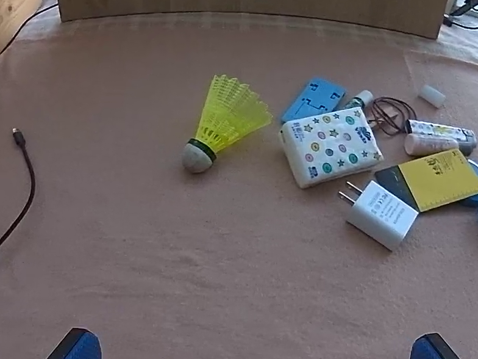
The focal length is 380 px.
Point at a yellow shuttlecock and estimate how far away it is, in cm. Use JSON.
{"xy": [225, 129], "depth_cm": 30.4}
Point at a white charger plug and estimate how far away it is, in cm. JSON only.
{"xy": [380, 213], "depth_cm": 27.5}
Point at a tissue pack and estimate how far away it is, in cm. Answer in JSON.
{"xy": [331, 155], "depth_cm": 29.4}
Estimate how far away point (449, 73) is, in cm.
41.3
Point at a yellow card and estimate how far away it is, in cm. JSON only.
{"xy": [441, 179], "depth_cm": 30.8}
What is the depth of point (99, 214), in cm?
29.0
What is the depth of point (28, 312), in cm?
24.5
